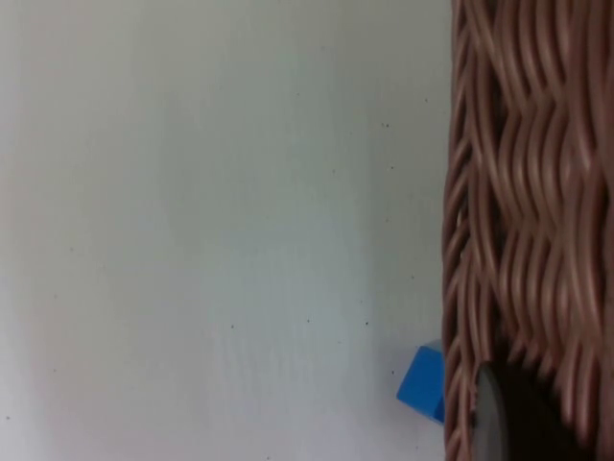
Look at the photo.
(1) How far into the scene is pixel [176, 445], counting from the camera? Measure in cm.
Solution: about 23.3 cm
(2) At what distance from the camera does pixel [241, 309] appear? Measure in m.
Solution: about 0.242 m
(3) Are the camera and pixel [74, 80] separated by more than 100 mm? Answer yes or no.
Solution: yes
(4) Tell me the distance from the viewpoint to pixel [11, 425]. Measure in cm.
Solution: about 20.6 cm
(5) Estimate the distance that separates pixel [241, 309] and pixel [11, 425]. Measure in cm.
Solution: about 9.1 cm
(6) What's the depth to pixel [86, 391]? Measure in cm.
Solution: about 21.7 cm
